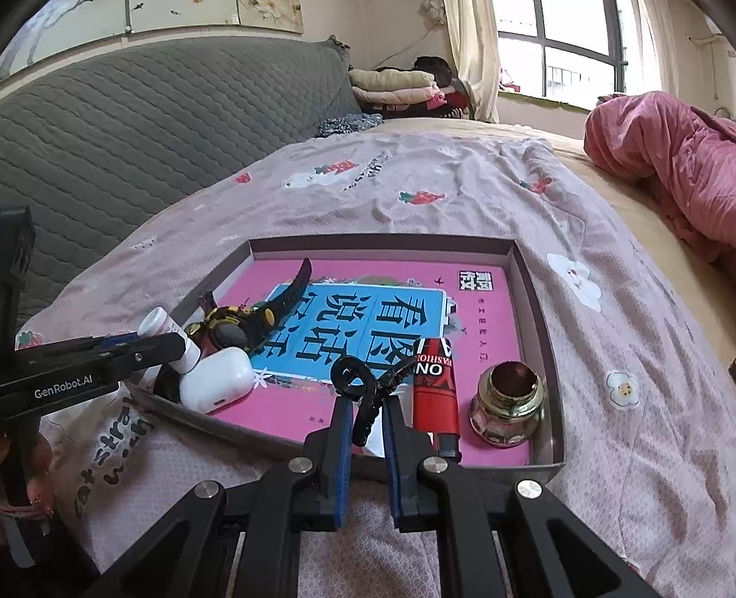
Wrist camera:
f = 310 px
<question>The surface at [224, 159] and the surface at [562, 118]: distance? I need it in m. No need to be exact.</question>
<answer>I'd say 2.67m.</answer>
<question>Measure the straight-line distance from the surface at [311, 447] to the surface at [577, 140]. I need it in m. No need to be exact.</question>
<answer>About 1.69m.</answer>
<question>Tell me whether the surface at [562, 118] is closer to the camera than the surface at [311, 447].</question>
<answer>no</answer>
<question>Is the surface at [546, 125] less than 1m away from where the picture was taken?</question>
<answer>no</answer>
